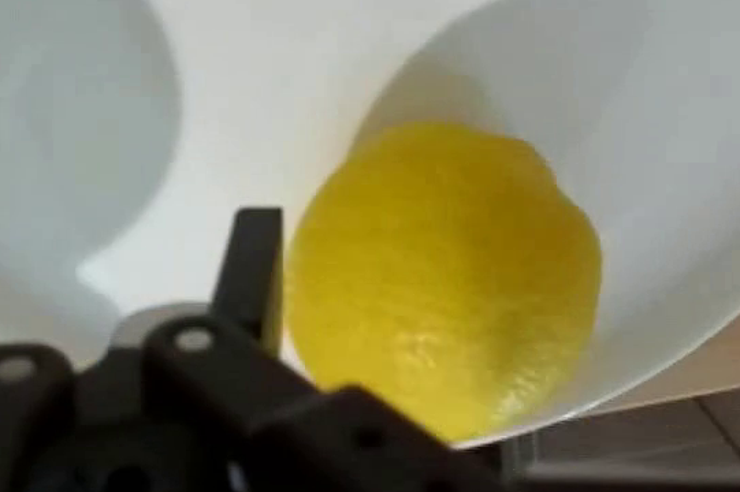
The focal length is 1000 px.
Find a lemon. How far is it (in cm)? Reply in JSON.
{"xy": [445, 248], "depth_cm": 19.9}
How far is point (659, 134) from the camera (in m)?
0.260
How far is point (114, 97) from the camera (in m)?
0.236
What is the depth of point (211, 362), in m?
0.111
